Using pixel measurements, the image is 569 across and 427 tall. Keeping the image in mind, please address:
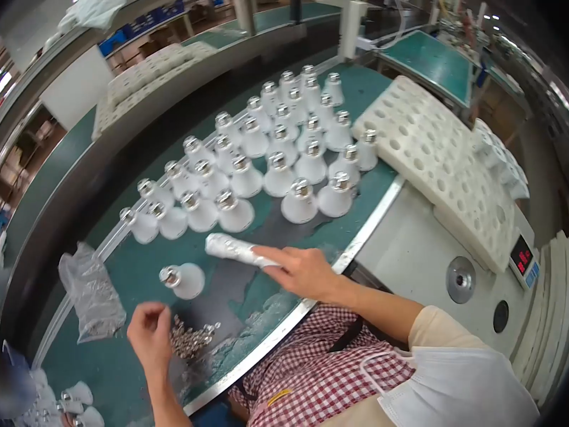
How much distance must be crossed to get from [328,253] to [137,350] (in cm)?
34.1

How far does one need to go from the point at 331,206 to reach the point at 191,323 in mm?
326

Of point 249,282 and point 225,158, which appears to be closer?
point 249,282

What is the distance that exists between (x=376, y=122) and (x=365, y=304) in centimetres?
37.5

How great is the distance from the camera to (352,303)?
0.945ft

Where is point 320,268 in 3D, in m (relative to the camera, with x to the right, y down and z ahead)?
(0.053, 0.079, 0.308)

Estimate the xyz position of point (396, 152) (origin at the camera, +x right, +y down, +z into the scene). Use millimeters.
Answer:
(241, -129, 410)

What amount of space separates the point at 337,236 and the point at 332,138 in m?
0.216

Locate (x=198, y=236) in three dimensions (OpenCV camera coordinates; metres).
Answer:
(-0.162, 0.043, 0.385)

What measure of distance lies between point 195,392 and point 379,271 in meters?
0.432

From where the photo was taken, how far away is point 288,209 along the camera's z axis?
0.394m

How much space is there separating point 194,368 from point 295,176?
409 millimetres

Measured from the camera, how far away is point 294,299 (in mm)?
341

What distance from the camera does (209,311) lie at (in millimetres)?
332

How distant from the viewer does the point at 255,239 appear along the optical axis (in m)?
0.380

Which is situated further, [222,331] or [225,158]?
[225,158]

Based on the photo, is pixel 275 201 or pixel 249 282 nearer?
pixel 249 282

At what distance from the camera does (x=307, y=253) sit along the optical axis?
308 mm

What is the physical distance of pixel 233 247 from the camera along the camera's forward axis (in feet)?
1.086

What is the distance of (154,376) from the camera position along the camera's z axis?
19.2 centimetres

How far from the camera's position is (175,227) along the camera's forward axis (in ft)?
1.247
